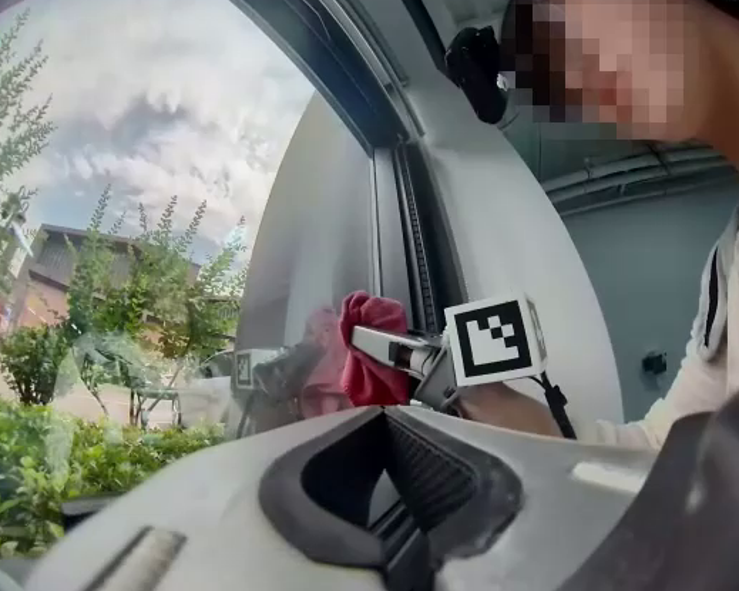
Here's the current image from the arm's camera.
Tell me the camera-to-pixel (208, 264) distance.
about 181.0 centimeters
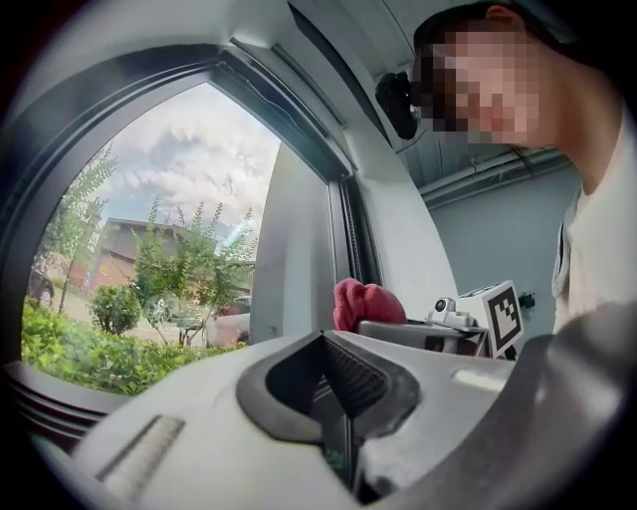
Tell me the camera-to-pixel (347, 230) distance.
about 54.3 centimeters
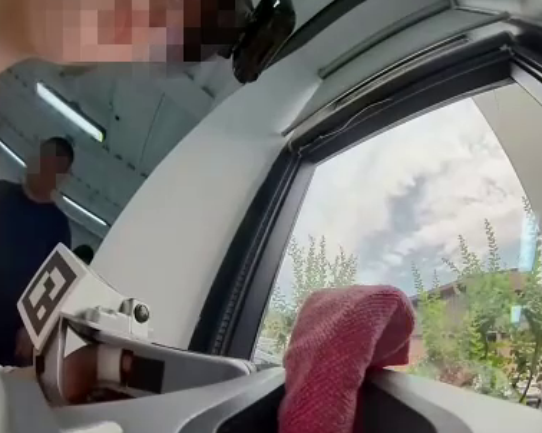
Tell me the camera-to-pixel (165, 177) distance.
about 49.9 centimeters
